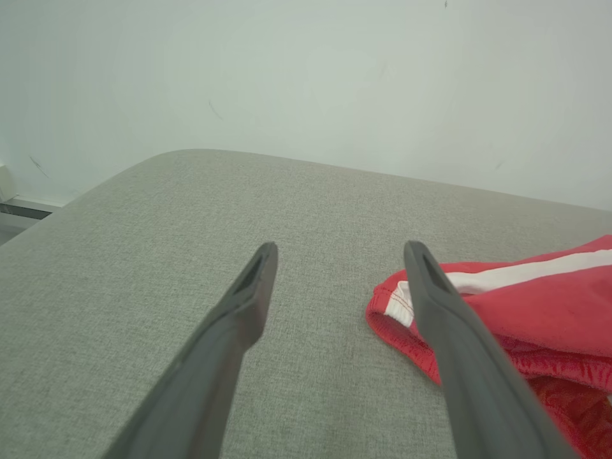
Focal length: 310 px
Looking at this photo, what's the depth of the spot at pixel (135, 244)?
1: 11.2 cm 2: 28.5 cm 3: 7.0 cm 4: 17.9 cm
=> 2
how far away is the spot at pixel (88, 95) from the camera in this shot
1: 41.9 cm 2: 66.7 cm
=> 2
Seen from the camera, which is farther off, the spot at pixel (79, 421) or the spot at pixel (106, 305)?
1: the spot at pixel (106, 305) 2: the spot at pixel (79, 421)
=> 1
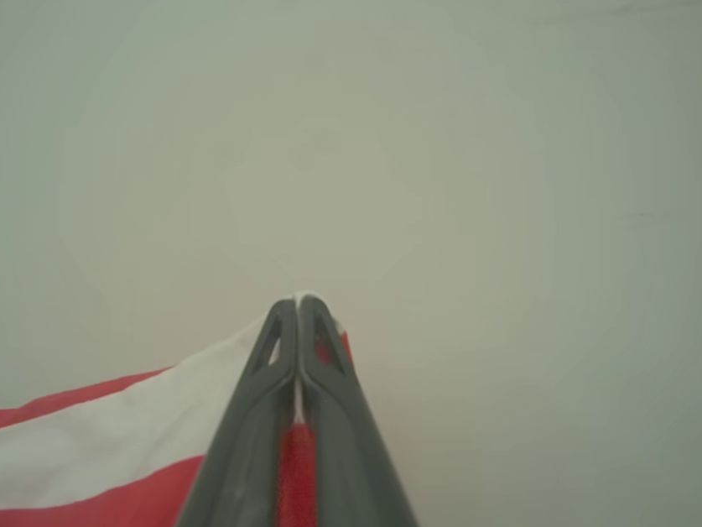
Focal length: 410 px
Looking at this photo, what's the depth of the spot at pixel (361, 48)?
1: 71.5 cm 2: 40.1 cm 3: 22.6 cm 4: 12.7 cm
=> 3
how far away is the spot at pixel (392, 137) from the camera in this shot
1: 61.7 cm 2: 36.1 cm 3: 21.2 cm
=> 3
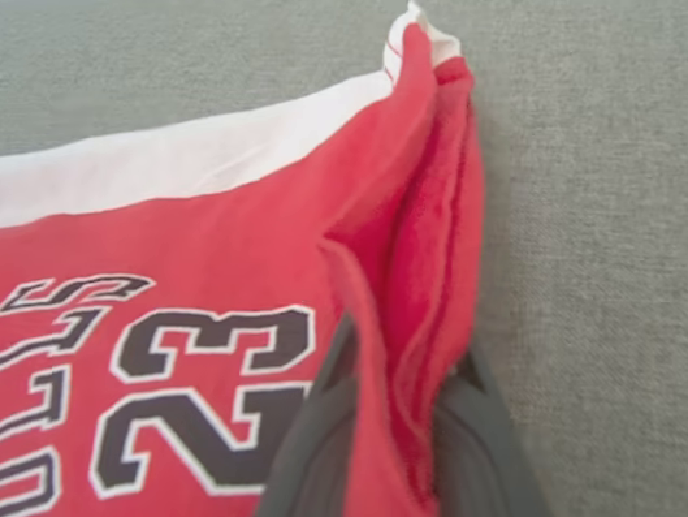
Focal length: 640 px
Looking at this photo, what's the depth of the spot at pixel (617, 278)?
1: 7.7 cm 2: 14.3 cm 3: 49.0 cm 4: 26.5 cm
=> 2
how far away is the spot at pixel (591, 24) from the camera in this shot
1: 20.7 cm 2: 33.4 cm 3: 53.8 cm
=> 1
